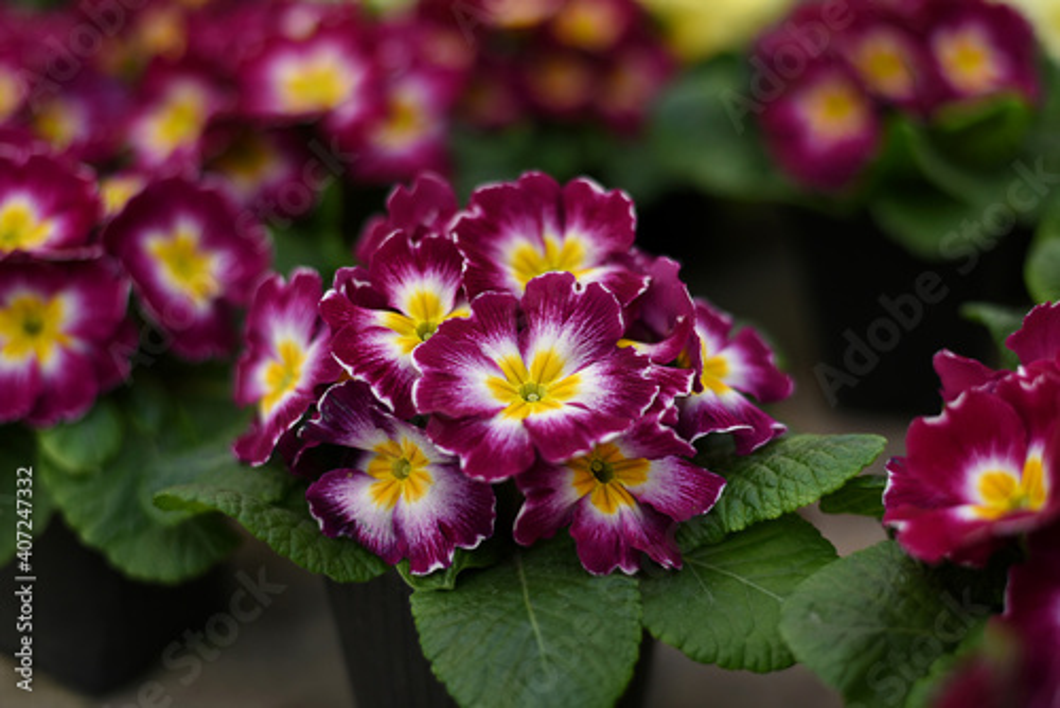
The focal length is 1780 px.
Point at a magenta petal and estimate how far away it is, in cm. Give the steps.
Pixel: (728, 420)
Edges: (679, 408), (783, 433)
Size in the image = √((783 − 679)² + (433 − 408)²) = 107 px
True size ≈ 2.3 cm
Distance = focal length × true size ÷ size in the image = 1780 × 2.3 ÷ 107 = 38.3 cm
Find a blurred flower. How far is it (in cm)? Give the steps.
Pixel: (280, 361)
Edges: (259, 463), (302, 270)
Size in the image = √((302 − 259)² + (463 − 270)²) = 198 px
True size ≈ 4.5 cm
Distance = focal length × true size ÷ size in the image = 1780 × 4.5 ÷ 198 = 40.5 cm
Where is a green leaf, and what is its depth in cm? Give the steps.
Pixel: (276, 522)
Edges: (166, 488), (382, 571)
Size in the image = √((382 − 166)² + (571 − 488)²) = 231 px
True size ≈ 5.0 cm
Distance = focal length × true size ÷ size in the image = 1780 × 5.0 ÷ 231 = 38.5 cm
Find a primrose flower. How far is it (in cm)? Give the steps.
Pixel: (531, 378)
Edges: (420, 412), (628, 348)
Size in the image = √((628 − 420)² + (412 − 348)²) = 218 px
True size ≈ 4.5 cm
Distance = focal length × true size ÷ size in the image = 1780 × 4.5 ÷ 218 = 36.7 cm
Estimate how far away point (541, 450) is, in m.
0.354
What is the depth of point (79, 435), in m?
0.455
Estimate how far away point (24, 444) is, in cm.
46.2
